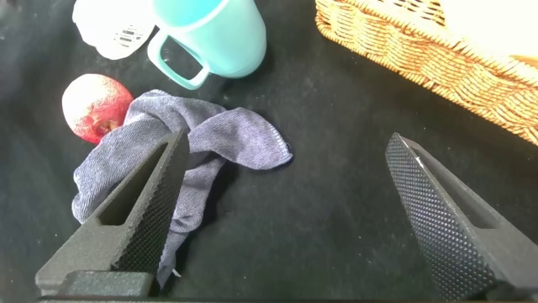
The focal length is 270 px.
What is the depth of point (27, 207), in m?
0.340
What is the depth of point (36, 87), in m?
0.384
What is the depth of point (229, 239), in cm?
25.4
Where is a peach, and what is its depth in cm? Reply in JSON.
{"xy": [97, 108], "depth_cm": 27.0}
